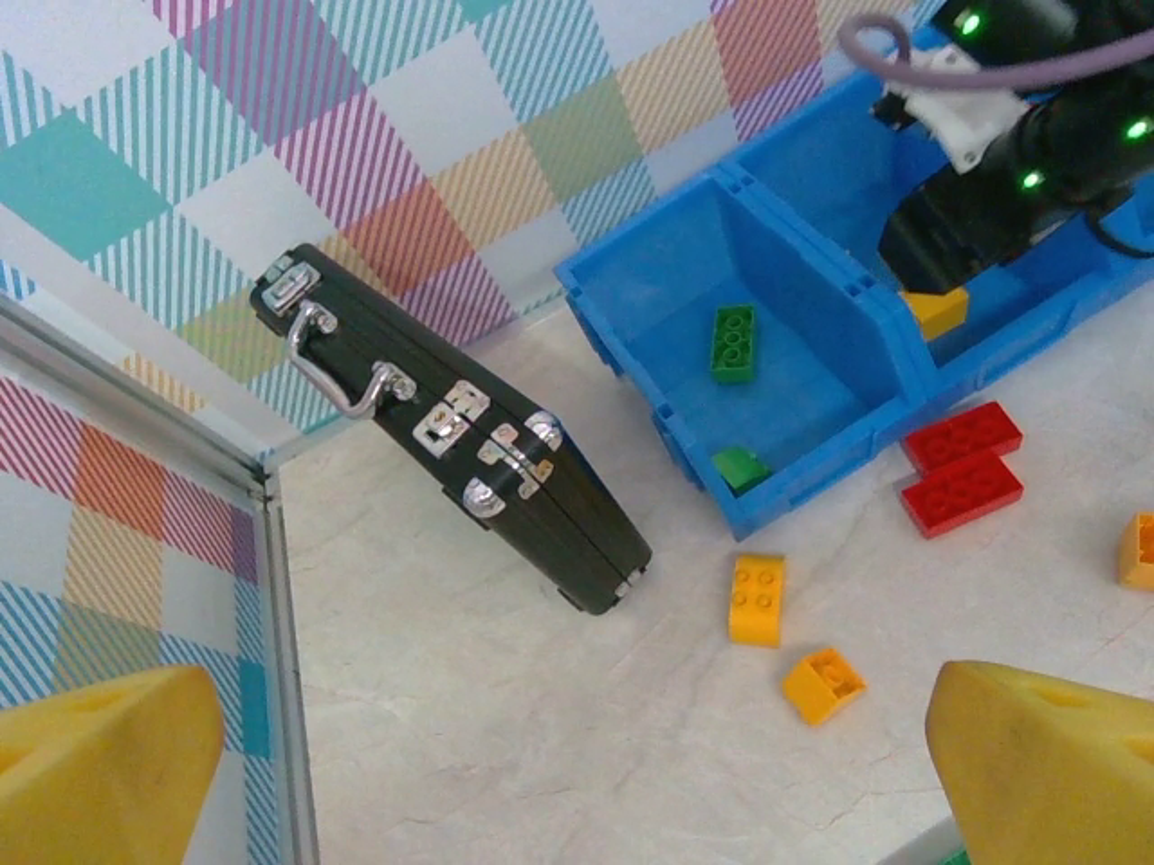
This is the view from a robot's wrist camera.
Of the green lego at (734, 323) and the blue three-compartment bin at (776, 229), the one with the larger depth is the green lego.
